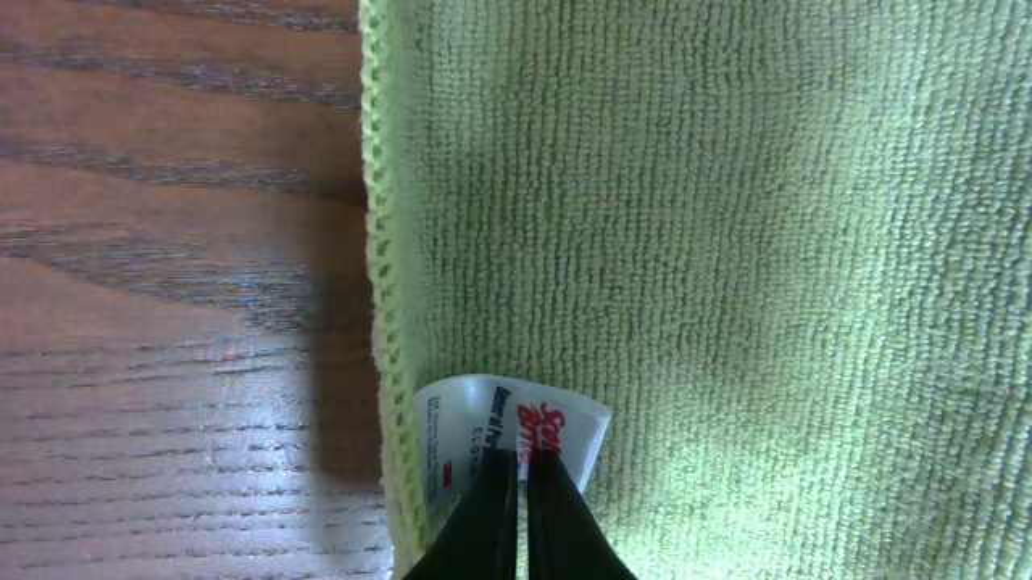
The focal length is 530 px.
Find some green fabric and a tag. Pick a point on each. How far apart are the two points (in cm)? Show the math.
Green fabric: at (700, 195), depth ≈ 8.6 cm
Tag: at (486, 411), depth ≈ 8.9 cm
Gap across the image ≈ 5.1 cm
Depth gap = 8.9 - 8.6 = 0.3 cm
Straight-line distance = √(gap across the image² + depth gap²) = √(5.1² + 0.3²) = 5.1 cm
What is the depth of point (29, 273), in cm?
7.9
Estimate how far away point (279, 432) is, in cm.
8.9
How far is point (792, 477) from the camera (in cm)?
9.7
